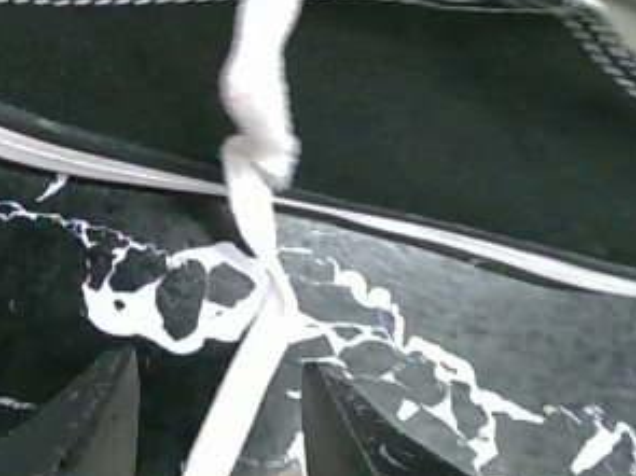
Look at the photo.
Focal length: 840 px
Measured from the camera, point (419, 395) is 19 centimeters away.
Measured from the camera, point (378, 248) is 19 centimeters away.
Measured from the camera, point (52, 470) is 9 centimeters away.
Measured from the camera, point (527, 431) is 20 centimeters away.
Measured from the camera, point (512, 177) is 16 centimeters away.
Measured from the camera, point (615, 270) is 17 centimeters away.
